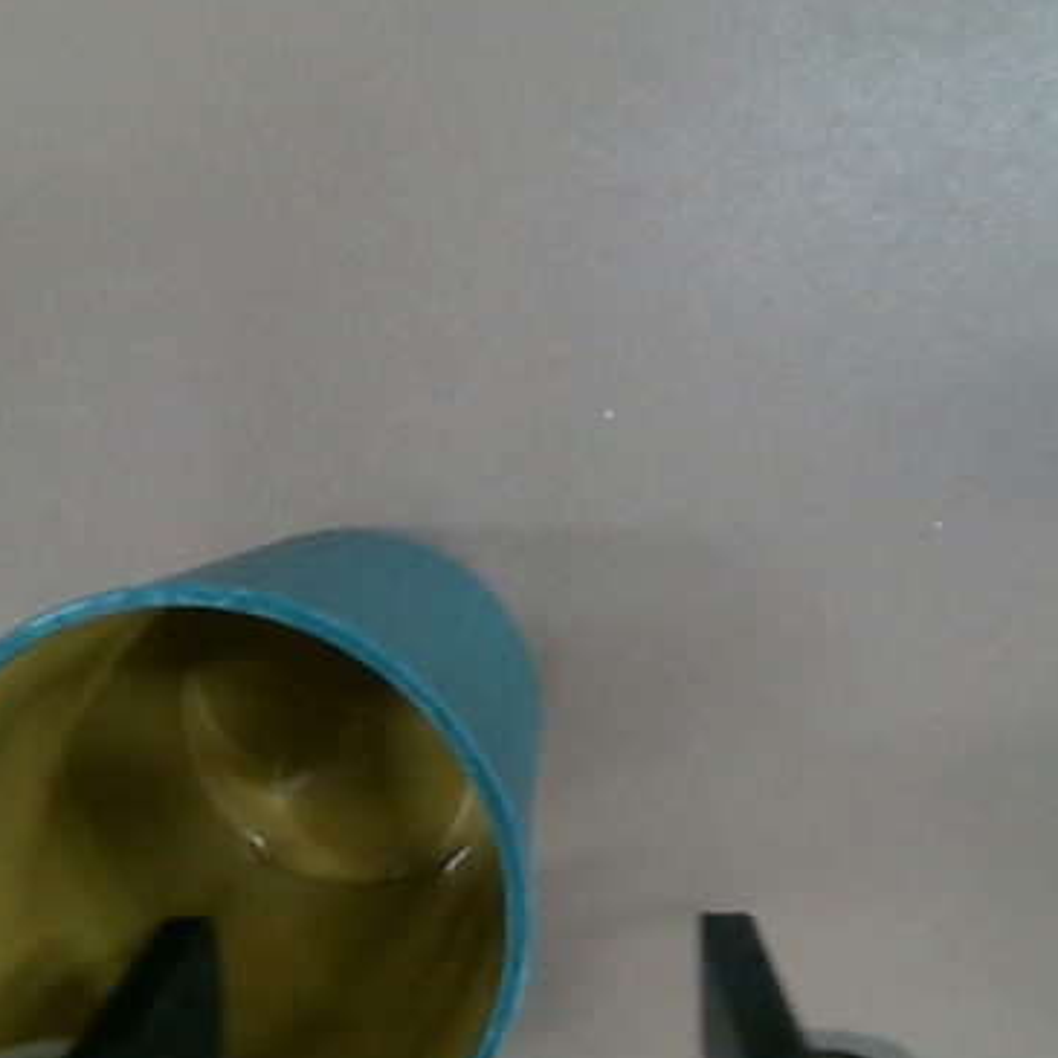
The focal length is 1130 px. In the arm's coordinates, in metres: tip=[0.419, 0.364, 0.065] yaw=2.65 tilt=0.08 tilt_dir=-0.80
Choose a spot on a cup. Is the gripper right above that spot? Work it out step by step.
Cup: pixel (372, 842)
Where the gripper would land: (465, 933)
Gap right in the image ≈ -0.025 m
Gap up in the image ≈ -0.002 m
Image right, in the arm's axes = (cos(yaw), sin(yaw)) = (cos(2.65), sin(2.65)) = (-0.882, 0.472)
Image up, in the arm's axes = (-sin(yaw), cos(yaw)) = (-0.472, -0.882)
Move = gap right × image right + gap up × image up = -0.025 × (-0.882, 0.472) + (-0.002) × (-0.472, -0.882) = (0.023, -0.010) m
Goal = tip + move = (0.419, 0.364) + (0.023, -0.010) = (0.442, 0.354) m
Distance to move = √(0.023² + (-0.010)²) = 0.025 m
Lined up (within 0.02 m)? 0.025 ≥ 0.02, so no
